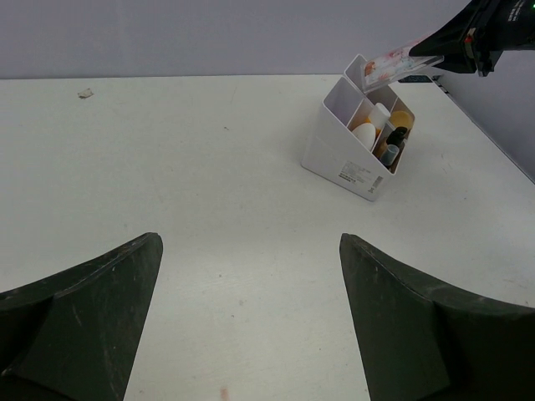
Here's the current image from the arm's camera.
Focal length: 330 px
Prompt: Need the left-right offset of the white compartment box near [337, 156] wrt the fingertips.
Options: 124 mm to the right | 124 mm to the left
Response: 124 mm to the right

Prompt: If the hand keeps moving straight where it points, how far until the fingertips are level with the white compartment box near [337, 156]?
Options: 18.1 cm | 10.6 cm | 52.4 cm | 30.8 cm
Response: 30.8 cm

